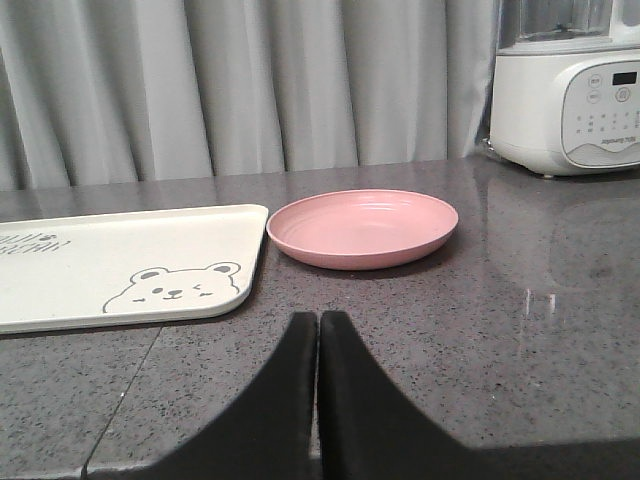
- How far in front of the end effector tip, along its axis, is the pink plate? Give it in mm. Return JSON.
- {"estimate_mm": 410}
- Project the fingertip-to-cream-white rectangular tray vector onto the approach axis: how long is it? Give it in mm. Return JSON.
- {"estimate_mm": 353}
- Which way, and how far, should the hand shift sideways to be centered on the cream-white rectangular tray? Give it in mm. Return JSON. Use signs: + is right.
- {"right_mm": -158}
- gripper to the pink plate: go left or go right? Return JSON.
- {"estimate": "right"}
